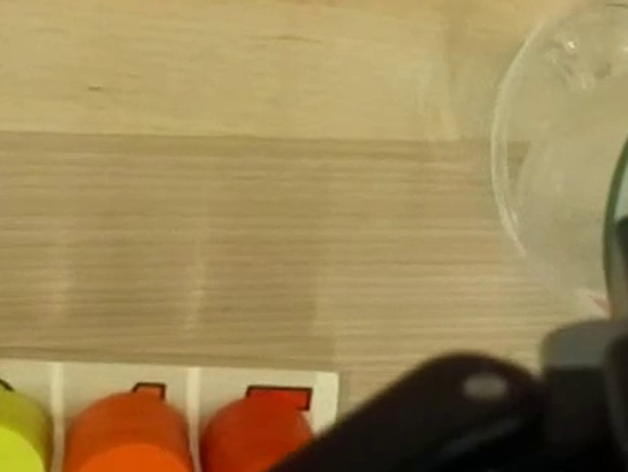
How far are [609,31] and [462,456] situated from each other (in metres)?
0.322

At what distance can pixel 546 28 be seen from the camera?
0.400 metres

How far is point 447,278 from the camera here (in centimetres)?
41.3

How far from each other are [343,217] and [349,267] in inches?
0.69

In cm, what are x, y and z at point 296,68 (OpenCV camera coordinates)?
(-0.5, -5.4, 38.9)

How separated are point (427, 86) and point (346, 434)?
29.6 cm

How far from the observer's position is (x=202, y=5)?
14.94 inches

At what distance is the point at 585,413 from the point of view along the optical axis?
0.396ft

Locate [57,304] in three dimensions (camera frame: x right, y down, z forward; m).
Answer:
(-0.079, 0.022, 0.390)

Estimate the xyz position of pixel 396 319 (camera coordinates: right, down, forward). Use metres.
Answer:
(0.029, 0.029, 0.412)

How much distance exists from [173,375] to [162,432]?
0.031 meters

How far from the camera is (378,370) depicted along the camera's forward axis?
0.414m

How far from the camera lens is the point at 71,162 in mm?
382

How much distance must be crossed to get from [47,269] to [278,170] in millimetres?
78

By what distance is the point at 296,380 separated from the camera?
397 mm

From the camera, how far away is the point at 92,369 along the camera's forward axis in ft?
1.261

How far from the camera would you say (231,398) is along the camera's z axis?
0.394 m

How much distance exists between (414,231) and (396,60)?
0.191 feet
